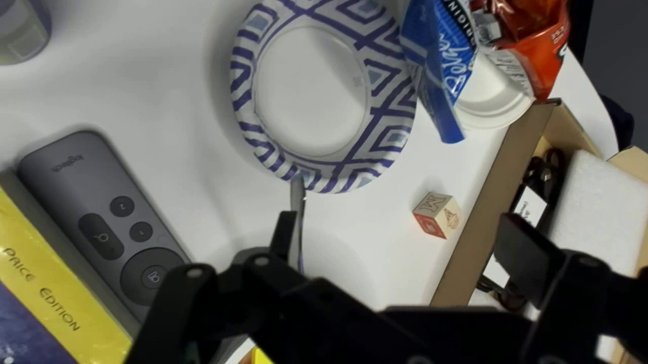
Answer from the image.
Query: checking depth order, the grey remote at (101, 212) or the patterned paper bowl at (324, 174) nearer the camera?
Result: grey remote
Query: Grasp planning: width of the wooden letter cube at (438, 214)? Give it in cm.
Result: 4.1
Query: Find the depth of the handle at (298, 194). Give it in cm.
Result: 18.1
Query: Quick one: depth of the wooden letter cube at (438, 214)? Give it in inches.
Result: 13.1
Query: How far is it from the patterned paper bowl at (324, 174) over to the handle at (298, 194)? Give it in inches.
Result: 3.5
